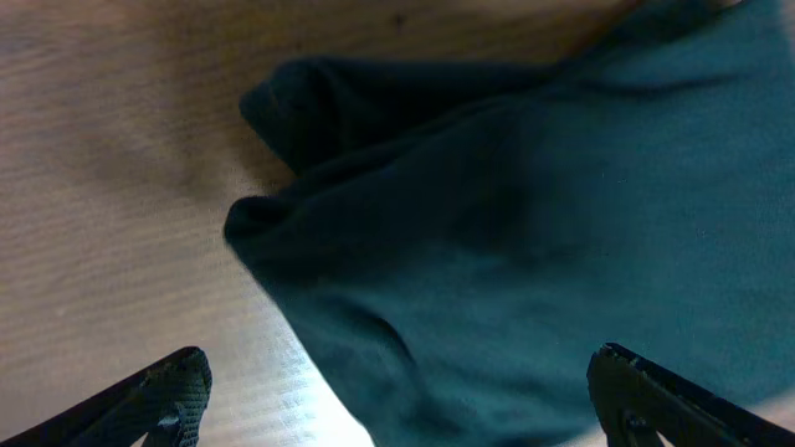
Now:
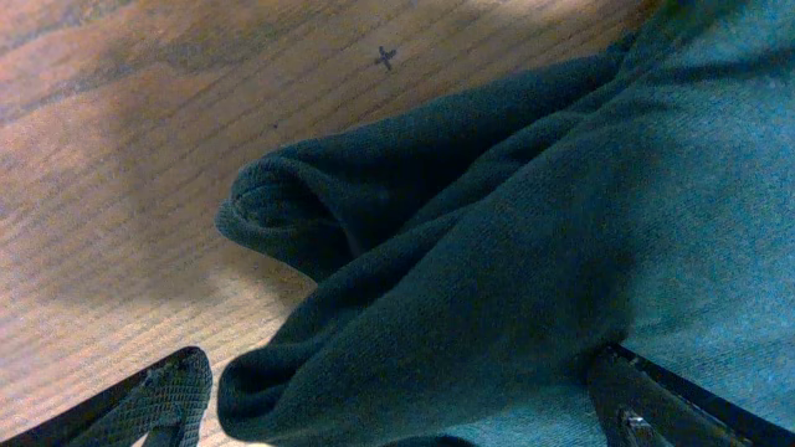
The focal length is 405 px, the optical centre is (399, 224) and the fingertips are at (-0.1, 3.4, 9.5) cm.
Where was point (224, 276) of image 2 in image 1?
[220, 155]
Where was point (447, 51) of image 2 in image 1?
[443, 31]
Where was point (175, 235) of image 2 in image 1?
[188, 109]
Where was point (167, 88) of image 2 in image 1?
out of view
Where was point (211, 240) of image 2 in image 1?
[217, 122]
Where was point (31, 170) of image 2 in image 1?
[72, 16]
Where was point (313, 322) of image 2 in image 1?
[301, 190]
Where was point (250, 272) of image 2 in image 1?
[244, 158]
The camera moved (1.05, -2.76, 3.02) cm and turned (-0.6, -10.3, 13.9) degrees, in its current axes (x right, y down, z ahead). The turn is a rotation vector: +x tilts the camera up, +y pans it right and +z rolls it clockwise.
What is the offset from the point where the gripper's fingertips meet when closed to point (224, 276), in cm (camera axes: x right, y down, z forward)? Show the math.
Same point in image 1: (220, 155)
Lens distortion: small
Corrected for the turn = (220, 155) rotated by (0.6, 10.3, -13.9) degrees = (290, 189)
Shift in y = 189 − 276 = -87 px
Pixels from centre = 189 − 224 = -35 px
Depth = (focal length × move down − pixels from centre × move ahead) / shift = (405 × (-2.76) − (-35) × 3.02) / (-87) = (-1117.8 − (-105.7)) / (-87) = -1012.1 / (-87) = 11.6 cm
Right of the camera = (x − centre x) × depth / focal length = (224 − 399) × 11.6 / 405 = -5.0 cm
Down from the camera = (y − centre y) × depth / focal length = (276 − 224) × 11.6 / 405 = 1.5 cm
From the fingertips = (right, down, depth) − fingertips = (-5.0, 1.5, 11.6) − (-0.1, 3.4, 9.5) = (-4.9, -1.9, 2.1) cm
Is that point where the fingertips would close? no
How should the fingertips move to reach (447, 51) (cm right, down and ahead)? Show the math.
Same point in image 1: (443, 31)
Lens distortion: small
Corrected for the turn = (443, 31) rotated by (0.6, 10.3, -13.9) degrees = (468, 7)
Shift in y = 7 − 51 = -44 px
Pixels from centre = 7 − 224 = -217 px
Depth = (focal length × move down − pixels from centre × move ahead) / shift = (405 × (-2.76) − (-217) × 3.02) / (-44) = (-1117.8 − (-655.34)) / (-44) = -462.46 / (-44) = 10.5 cm
Right of the camera = (x − centre x) × depth / focal length = (447 − 399) × 10.5 / 405 = 1.2 cm
Down from the camera = (y − centre y) × depth / focal length = (51 − 224) × 10.5 / 405 = -4.5 cm
From the fingertips = (right, down, depth) − fingertips = (1.2, -4.5, 10.5) − (-0.1, 3.4, 9.5) = (1.3, -7.9, 1.0) cm
Is that point where the fingertips would close? no
